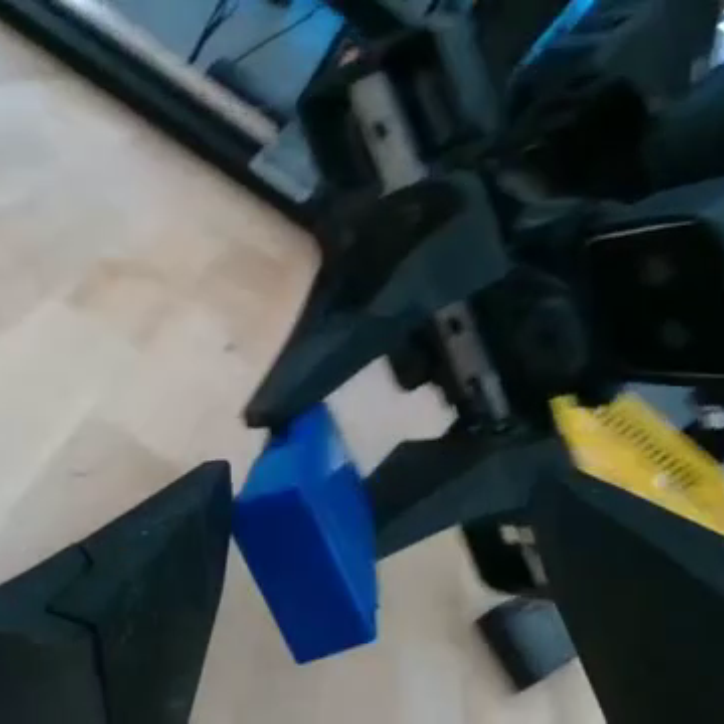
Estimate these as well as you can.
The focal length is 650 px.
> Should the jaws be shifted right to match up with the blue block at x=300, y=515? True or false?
false
